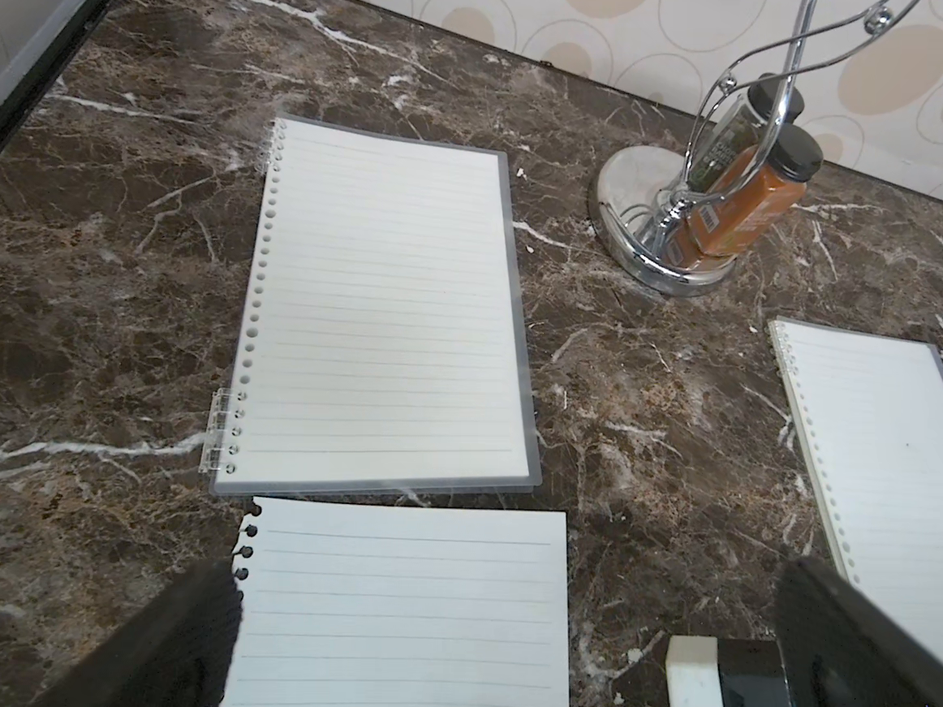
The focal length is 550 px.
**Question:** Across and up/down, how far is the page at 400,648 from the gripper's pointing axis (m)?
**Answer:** Left 0.054 metres and down 0.200 metres

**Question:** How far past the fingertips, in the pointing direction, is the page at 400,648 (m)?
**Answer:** 0.110 metres

